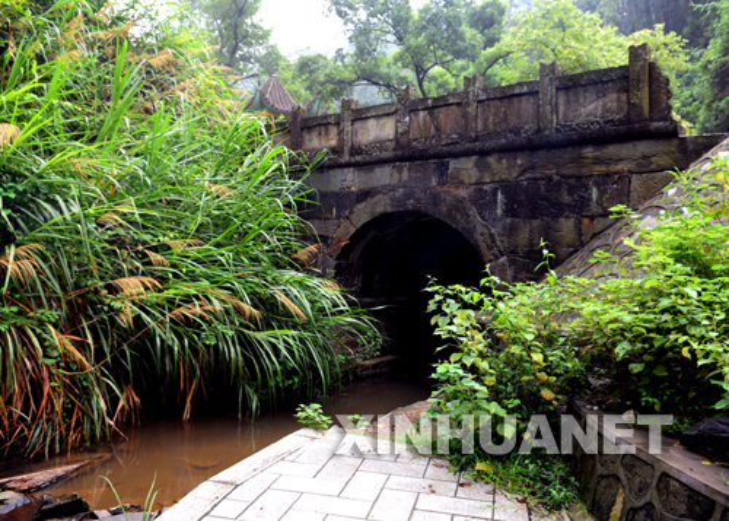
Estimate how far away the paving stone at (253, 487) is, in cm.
239.8
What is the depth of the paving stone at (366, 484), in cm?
244.3
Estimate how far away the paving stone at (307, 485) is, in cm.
244.3
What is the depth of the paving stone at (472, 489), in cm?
240.0
